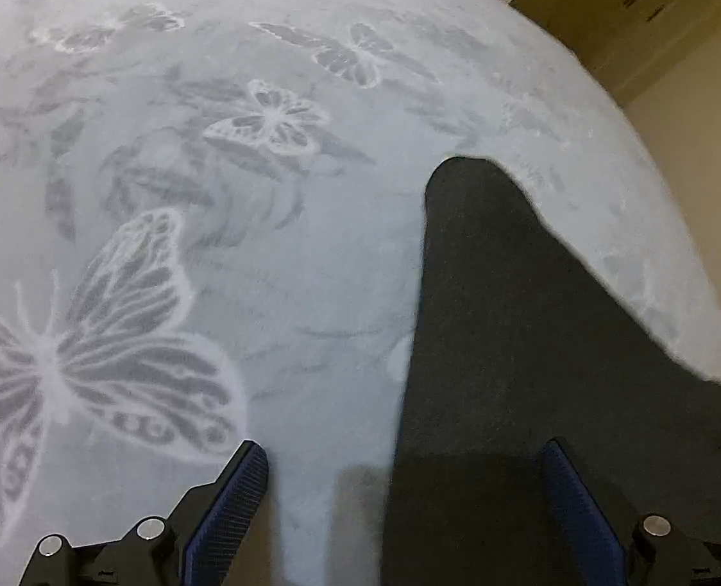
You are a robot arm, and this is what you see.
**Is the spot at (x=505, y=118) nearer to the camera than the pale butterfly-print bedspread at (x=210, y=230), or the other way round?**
The pale butterfly-print bedspread at (x=210, y=230)

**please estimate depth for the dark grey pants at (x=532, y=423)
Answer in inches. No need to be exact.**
~6 in

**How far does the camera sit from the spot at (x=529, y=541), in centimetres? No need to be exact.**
~12 cm

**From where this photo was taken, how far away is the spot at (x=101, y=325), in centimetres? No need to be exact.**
~11 cm

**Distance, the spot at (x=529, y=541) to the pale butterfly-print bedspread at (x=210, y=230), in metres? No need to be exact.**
~0.17 m

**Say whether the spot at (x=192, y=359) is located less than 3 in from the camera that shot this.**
No

